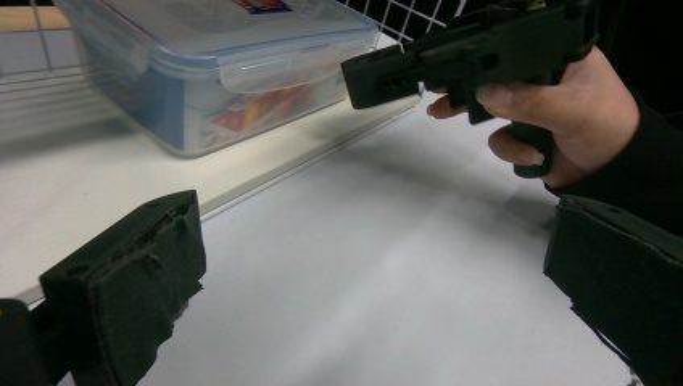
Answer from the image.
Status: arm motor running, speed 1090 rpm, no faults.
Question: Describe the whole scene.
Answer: A clear, lidded plastic container sits on a pale surface next to white wire mesh. On the right, a hand in a dark sleeve holds a black pistol-shaped device over a white surface. Two dark gripper jaws reach in from the lower left and right.

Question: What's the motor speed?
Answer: The motor speed is 1090 rpm.

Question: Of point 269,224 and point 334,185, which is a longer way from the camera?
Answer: point 334,185

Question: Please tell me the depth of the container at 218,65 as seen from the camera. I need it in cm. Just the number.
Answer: 18

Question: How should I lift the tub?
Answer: Hold both sides, keep it level.

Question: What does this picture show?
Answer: A hand holds a black pistol-shaped device near a clear plastic container, with dark gripper jaws in the foreground.

